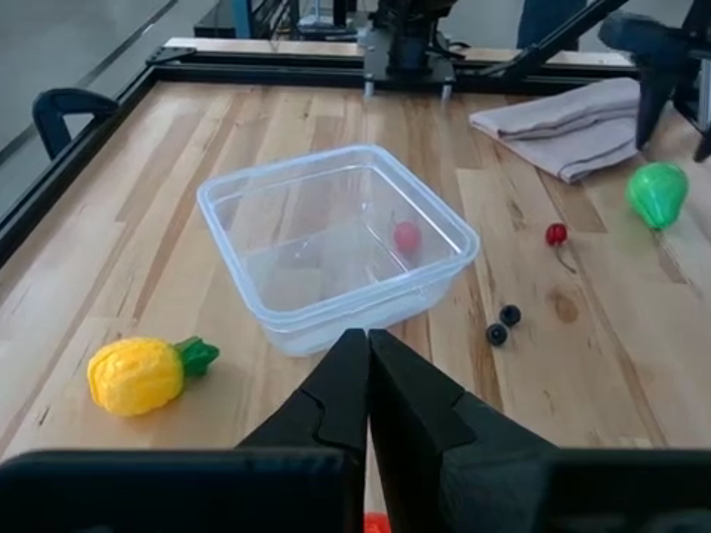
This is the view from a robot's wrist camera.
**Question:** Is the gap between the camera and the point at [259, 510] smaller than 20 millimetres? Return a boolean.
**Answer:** False

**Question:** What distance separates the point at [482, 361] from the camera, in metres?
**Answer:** 0.345

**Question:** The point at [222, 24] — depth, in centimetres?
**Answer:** 217.9

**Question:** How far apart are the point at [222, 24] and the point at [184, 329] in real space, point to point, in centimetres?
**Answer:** 221.6

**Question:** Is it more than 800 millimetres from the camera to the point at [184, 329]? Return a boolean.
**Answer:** False

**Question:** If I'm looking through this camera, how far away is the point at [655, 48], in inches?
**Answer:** 15.7

